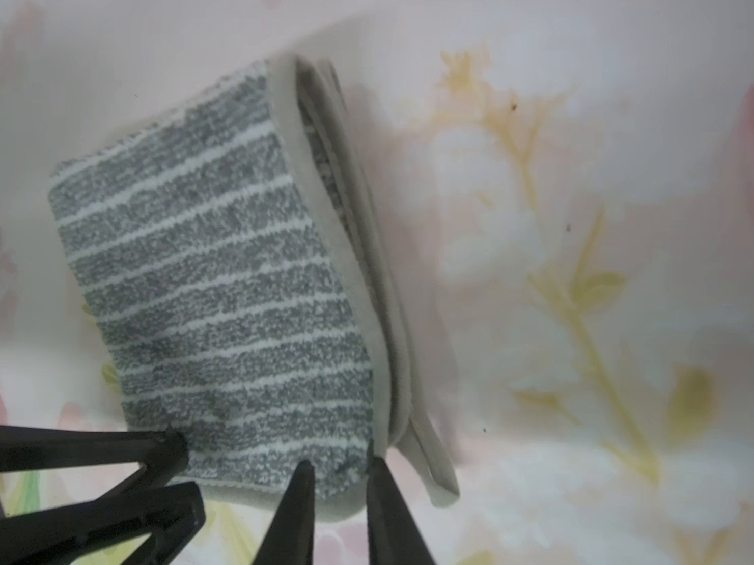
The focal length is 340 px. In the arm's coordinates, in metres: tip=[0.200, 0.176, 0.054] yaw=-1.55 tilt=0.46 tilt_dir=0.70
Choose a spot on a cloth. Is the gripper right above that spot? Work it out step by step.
Cloth: at (218, 221)
Where the gripper would land: (365, 424)
Error right in the image ≈ -0.054 m
Error up in the image ≈ 0.069 m
Image right, in the arm's axes = (cos(yaw), sin(yaw)) = (cos(-1.55), sin(-1.55)) = (0.021, -1.000)
Image up, in the arm's axes = (-sin(yaw), cos(yaw)) = (1.000, 0.021)
Move = error right × image right + error up × image up = -0.054 × (0.021, -1.000) + 0.069 × (1.000, 0.021) = (0.068, 0.055) m
New position = tip + move = (0.200, 0.176) + (0.068, 0.055) = (0.268, 0.231) m
Distance to move = √(0.068² + 0.055²) = 0.087 m
Lined up (within 0.02 m)? 0.087 ≥ 0.02, so no
